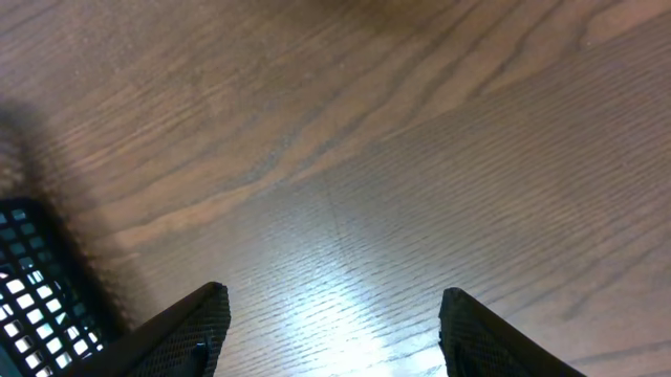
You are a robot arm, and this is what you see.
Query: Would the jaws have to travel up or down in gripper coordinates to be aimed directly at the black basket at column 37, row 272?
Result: down
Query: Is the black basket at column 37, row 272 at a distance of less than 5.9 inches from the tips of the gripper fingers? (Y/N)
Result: N
